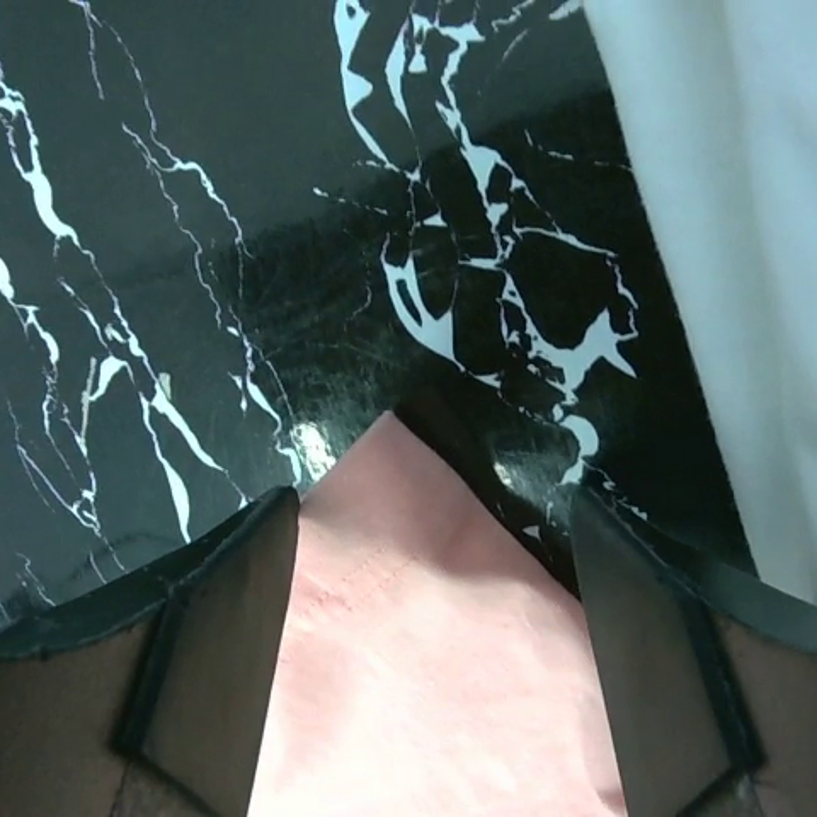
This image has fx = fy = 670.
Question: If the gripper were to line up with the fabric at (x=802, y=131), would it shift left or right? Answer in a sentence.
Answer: Horizontally, the fabric at (x=802, y=131) is offset from the gripper to the right.

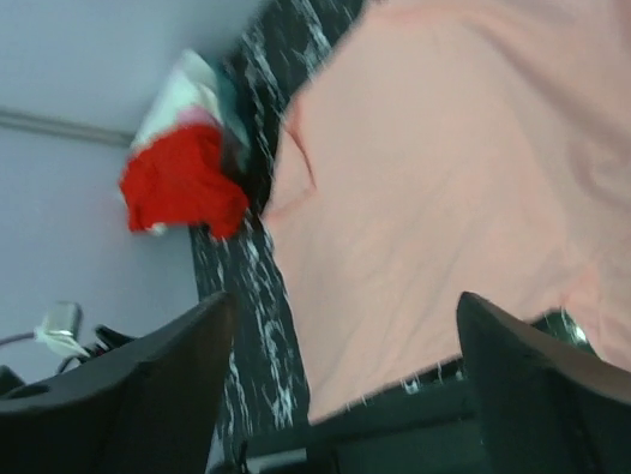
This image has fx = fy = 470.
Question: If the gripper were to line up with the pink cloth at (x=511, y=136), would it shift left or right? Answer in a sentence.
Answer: Horizontally, the pink cloth at (x=511, y=136) is offset from the gripper to the right.

